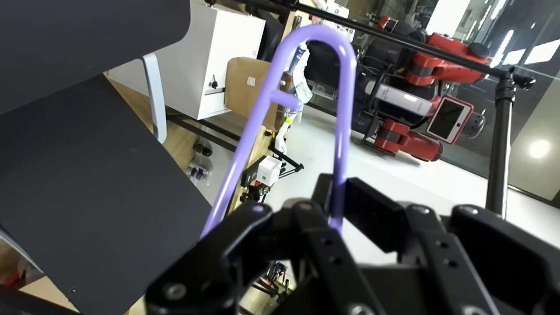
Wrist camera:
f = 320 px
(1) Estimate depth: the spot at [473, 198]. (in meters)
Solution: ~2.03m.
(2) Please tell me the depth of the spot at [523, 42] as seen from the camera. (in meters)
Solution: ~3.87m.
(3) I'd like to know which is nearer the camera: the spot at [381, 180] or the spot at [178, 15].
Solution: The spot at [178, 15].
